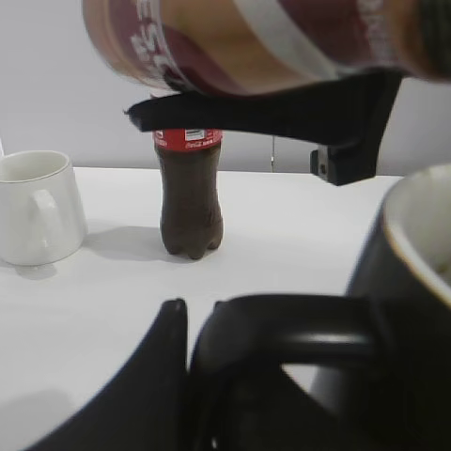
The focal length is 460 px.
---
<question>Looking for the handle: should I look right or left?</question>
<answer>Left</answer>
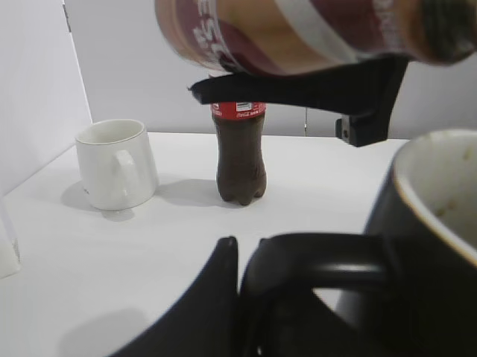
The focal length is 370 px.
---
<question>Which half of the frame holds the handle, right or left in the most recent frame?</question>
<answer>Left</answer>
